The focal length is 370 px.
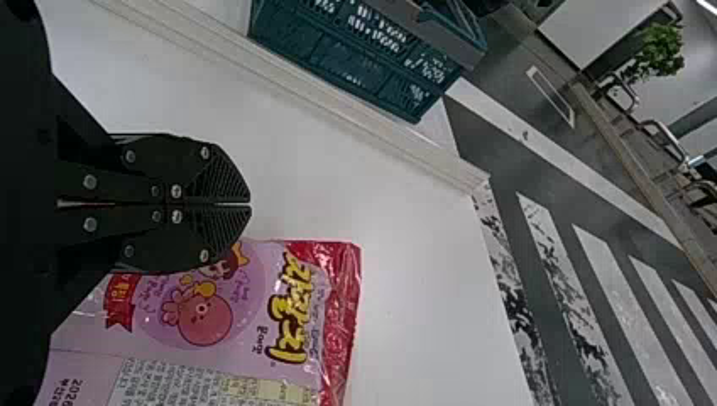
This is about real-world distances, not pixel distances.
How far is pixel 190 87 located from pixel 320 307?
27.1 centimetres

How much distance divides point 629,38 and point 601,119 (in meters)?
1.958

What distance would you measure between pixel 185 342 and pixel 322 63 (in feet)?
1.394

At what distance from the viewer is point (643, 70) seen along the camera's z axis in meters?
6.946

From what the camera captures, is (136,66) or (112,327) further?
(136,66)

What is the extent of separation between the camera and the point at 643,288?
10.432ft

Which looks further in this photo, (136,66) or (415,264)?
(415,264)

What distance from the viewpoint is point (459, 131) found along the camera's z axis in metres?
2.712

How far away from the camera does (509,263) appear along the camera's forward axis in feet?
6.815

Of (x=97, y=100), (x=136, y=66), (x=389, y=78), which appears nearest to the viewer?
(x=97, y=100)

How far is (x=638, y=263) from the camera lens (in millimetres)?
3510

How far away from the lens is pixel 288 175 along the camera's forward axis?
38.3cm

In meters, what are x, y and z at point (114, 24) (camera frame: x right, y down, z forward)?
(-0.245, -0.174, 0.357)

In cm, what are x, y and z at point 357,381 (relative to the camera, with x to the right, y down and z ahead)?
(-0.5, 14.7, 29.8)

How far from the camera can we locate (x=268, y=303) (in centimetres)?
21.5

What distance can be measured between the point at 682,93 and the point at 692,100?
0.268m

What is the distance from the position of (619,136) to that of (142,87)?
7.691m

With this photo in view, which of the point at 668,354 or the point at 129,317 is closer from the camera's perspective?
the point at 129,317

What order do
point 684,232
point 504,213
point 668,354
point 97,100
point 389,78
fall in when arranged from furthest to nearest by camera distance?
point 684,232
point 668,354
point 504,213
point 389,78
point 97,100

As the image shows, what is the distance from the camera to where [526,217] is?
2.563m

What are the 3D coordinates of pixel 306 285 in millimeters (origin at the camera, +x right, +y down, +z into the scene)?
(-38, 55, 242)

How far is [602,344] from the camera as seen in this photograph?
2.194 metres

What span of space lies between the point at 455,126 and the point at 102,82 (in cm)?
262.9
